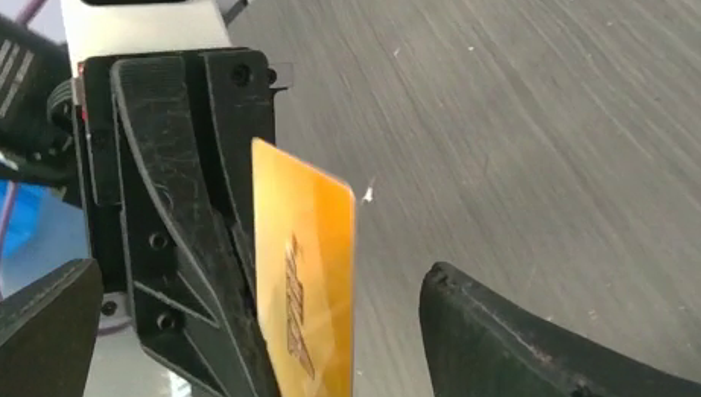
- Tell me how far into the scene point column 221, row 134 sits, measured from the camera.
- The camera is 20.7 centimeters from point column 221, row 134.
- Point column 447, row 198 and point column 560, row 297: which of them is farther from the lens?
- Point column 447, row 198 is deeper.
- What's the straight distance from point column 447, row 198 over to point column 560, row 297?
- Somewhere around 10.2 centimeters.
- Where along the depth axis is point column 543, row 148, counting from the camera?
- Approximately 41.4 centimeters.
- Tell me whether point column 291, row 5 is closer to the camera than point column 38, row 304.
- No.
